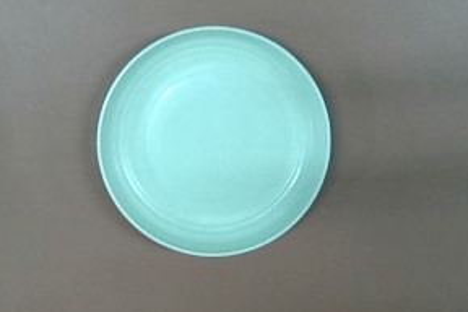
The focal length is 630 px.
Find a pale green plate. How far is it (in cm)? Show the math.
Pixel: (212, 119)
Edge pixels: (98, 141), (330, 141)
Apparent size = 330 - 98 = 232 px
True size ≈ 19.8 cm
Distance from the camera = focal length · true size / apparent size = 630 · 19.8 / 232 = 53.8 cm
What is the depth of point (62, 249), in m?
0.578
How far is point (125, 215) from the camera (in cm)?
54.5
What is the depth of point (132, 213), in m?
0.549
